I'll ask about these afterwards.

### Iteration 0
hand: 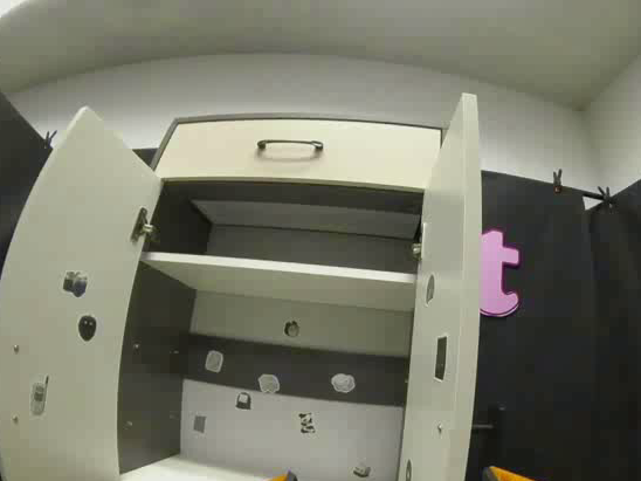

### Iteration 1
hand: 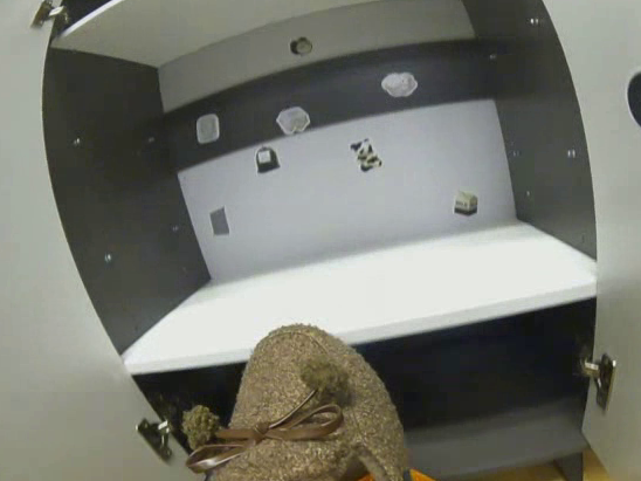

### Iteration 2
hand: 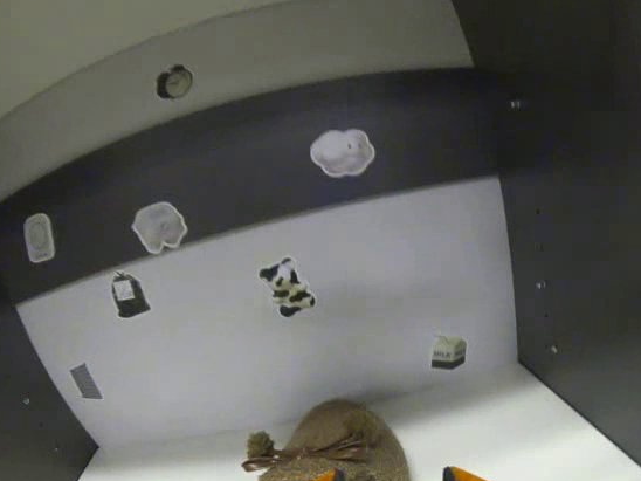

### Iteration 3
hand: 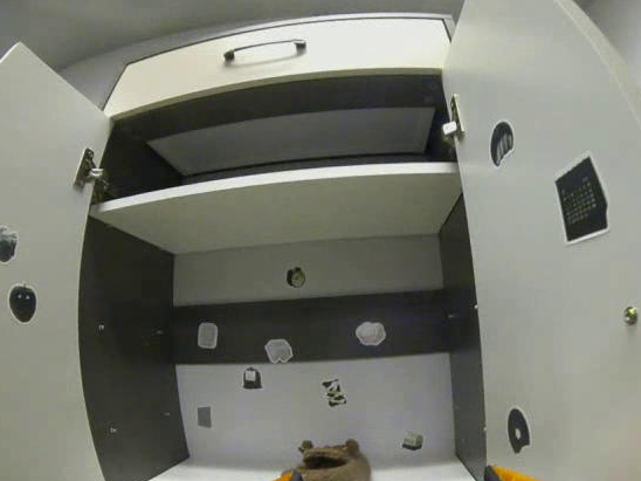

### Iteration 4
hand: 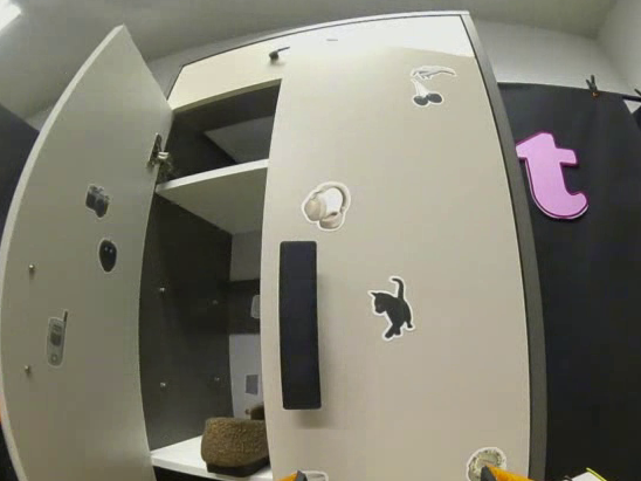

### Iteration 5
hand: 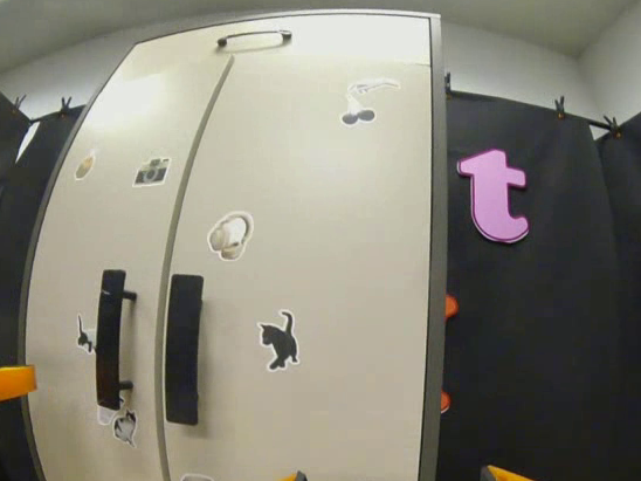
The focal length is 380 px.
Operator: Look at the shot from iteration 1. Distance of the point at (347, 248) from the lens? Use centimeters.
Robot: 55.9 cm
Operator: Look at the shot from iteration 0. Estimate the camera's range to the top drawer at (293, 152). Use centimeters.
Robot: 66.7 cm
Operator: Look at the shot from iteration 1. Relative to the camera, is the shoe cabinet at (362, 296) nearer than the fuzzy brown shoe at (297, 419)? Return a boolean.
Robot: false
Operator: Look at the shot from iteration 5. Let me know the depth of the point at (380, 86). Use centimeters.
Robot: 46.0 cm
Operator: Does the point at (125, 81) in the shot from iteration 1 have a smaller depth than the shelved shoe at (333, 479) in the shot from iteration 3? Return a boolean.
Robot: false
